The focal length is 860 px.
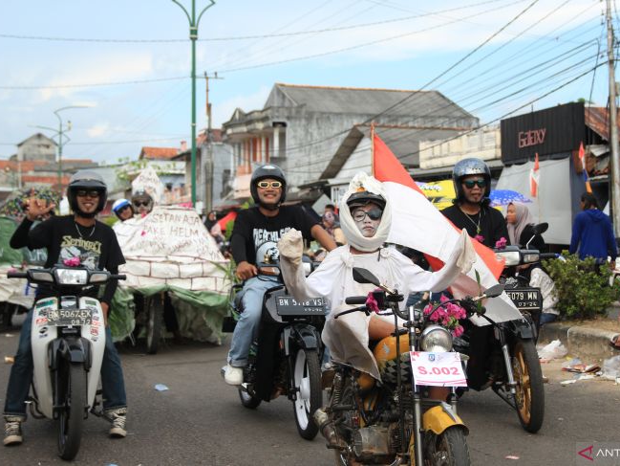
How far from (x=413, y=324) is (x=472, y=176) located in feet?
10.1

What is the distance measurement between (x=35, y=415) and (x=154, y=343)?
13.5ft

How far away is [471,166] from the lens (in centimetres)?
692

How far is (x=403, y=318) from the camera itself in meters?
4.12

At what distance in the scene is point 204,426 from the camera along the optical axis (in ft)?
21.7

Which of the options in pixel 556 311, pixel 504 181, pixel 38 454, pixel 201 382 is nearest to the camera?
pixel 38 454

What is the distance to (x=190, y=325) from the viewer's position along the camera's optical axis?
420 inches

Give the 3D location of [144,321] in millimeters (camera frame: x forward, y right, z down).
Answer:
(10443, -2010, 1081)

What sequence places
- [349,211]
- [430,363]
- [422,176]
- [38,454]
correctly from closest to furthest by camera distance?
1. [430,363]
2. [349,211]
3. [38,454]
4. [422,176]

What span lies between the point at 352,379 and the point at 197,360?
545 centimetres

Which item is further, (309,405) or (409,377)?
(309,405)

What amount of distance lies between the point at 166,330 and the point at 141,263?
45.6 inches

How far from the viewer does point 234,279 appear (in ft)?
33.4

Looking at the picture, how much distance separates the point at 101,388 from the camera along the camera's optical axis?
6.28m

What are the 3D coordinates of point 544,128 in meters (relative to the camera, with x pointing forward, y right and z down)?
(26.81, 7.35, -3.27)

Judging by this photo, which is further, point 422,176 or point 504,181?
point 422,176

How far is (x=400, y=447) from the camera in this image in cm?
435

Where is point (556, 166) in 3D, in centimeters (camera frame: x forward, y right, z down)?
(2590, 748, -203)

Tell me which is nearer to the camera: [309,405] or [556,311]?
[309,405]

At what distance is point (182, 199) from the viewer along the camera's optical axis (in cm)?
6445

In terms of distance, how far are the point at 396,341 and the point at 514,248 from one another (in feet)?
8.77

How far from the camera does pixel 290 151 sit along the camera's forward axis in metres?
47.9

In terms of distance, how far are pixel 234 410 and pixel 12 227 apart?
7145 millimetres
